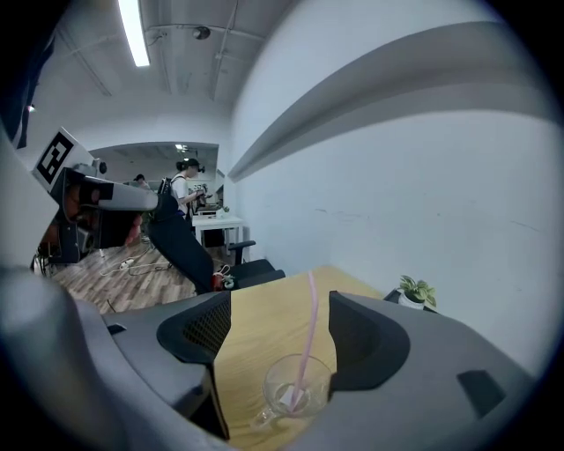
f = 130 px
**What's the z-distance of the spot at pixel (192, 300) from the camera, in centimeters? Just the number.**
6.0

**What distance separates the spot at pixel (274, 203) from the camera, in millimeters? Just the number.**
1100

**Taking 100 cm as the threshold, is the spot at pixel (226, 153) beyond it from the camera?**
Yes.

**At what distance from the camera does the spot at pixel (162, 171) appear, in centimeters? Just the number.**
390.6

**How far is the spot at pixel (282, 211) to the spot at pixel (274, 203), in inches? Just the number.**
6.0

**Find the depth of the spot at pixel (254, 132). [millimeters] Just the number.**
1027

